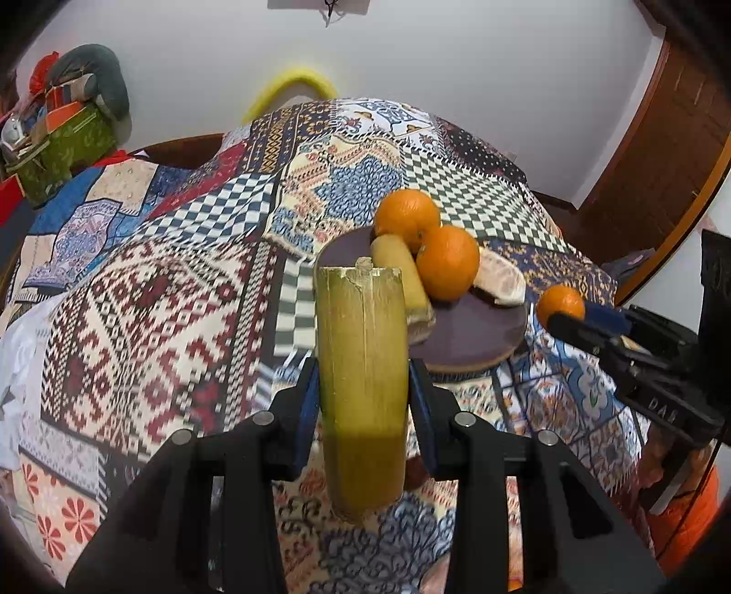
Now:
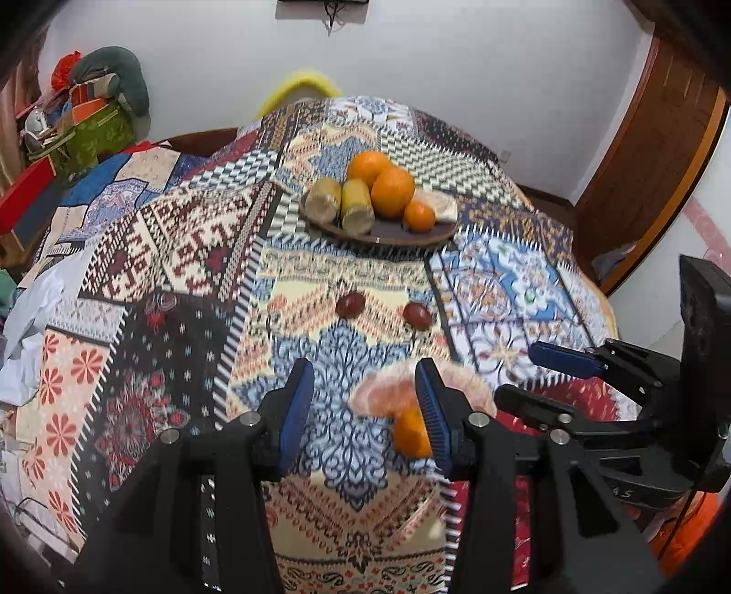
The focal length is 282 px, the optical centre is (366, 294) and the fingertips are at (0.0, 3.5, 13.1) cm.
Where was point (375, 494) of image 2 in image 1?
out of view
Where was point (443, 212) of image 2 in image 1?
[510, 291]
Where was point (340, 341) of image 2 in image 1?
[403, 522]
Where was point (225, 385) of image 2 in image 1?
out of view
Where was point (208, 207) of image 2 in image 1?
[177, 302]
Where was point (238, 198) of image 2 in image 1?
[222, 282]
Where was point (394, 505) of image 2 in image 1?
out of view
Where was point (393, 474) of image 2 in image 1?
out of view
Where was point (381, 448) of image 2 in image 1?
out of view
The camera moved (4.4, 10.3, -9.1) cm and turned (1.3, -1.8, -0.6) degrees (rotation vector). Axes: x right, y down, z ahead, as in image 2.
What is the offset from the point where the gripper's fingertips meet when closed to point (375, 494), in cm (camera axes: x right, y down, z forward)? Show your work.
Match in image 1: out of view, so can't triangulate
Depth: about 13.2 cm
Right of the camera: about 0.5 cm
Down from the camera: about 11.5 cm
From the fingertips = (right, down, depth) - fingertips = (0.5, 11.5, 13.2) - (0.0, 3.5, 13.1) = (0.5, 8.0, 0.1) cm
Would closing now pinch that exact spot? no
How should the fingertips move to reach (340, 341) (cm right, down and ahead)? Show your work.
Match in image 1: (403, 522)
Lens distortion: too large to triangulate
Depth: about 21.1 cm
Right of the camera = (x - centre x) * depth / focal length = (340 - 366) * 21.1 / 282 = -1.9 cm
Down from the camera = (y - centre y) * depth / focal length = (341 - 294) * 21.1 / 282 = 3.5 cm
From the fingertips = (right, down, depth) - fingertips = (-1.9, 3.5, 21.1) - (0.0, 3.5, 13.1) = (-1.9, 0.0, 8.0) cm
Would closing now pinch that exact spot? no
